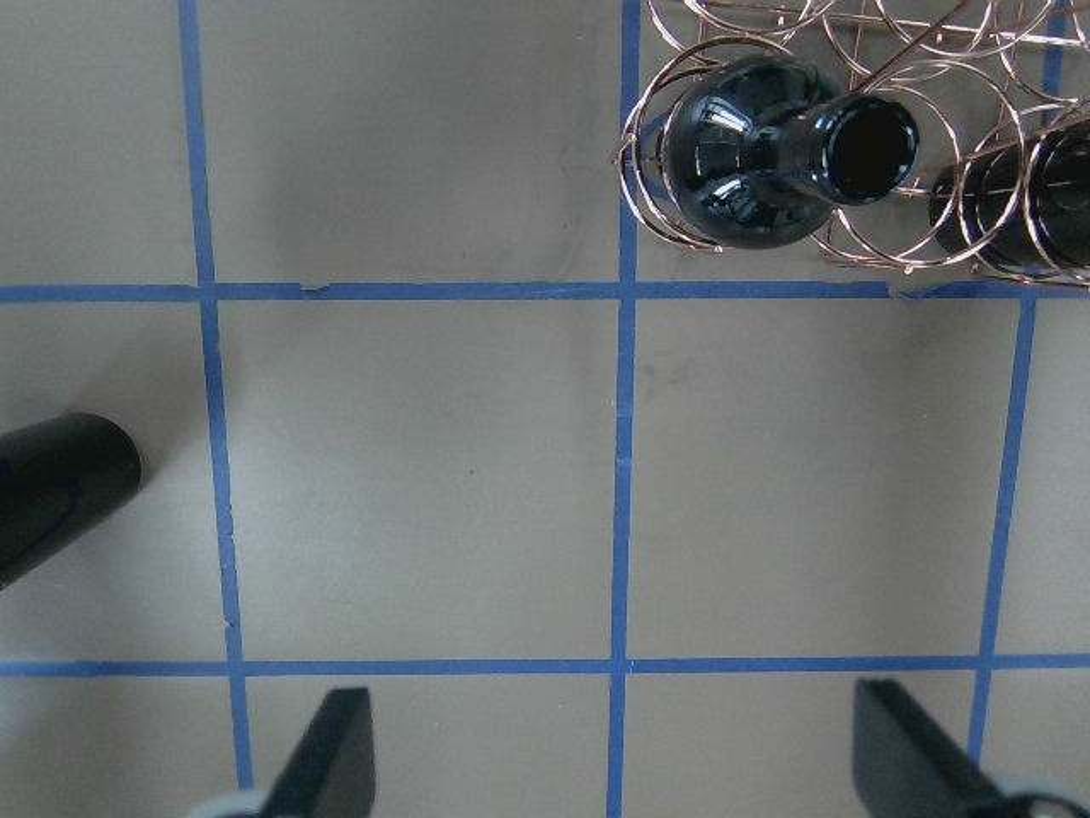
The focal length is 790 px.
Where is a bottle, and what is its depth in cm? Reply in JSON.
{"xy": [767, 145], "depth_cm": 25.4}
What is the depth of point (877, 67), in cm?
43.7
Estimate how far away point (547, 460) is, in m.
0.478
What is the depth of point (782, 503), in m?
0.485
